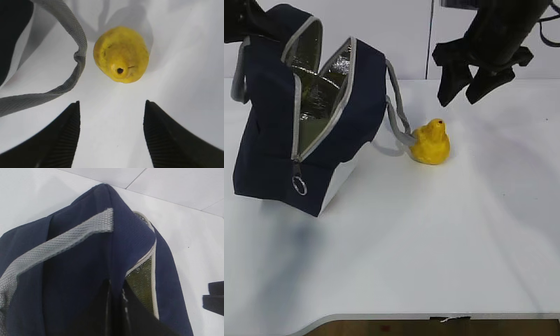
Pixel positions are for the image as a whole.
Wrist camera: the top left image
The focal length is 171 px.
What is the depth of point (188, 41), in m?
0.248
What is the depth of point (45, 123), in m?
0.298
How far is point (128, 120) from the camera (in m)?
0.269
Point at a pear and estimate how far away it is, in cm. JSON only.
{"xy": [121, 54], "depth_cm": 18.3}
